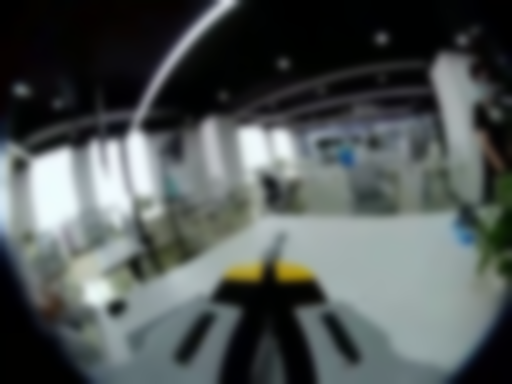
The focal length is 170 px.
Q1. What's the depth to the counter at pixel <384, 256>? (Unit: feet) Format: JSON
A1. {"answer_ft": 1.5}

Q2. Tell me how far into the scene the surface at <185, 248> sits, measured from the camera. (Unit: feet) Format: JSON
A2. {"answer_ft": 8.0}

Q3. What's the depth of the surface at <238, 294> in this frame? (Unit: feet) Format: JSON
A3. {"answer_ft": 0.2}

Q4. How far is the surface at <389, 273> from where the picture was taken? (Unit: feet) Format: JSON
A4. {"answer_ft": 1.2}

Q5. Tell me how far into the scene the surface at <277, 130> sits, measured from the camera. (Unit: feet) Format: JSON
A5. {"answer_ft": 16.1}

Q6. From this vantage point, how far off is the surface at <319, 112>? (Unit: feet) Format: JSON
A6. {"answer_ft": 16.3}

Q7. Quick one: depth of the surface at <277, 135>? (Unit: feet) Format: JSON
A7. {"answer_ft": 16.2}

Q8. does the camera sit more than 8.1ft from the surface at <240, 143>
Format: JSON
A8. {"answer": true}

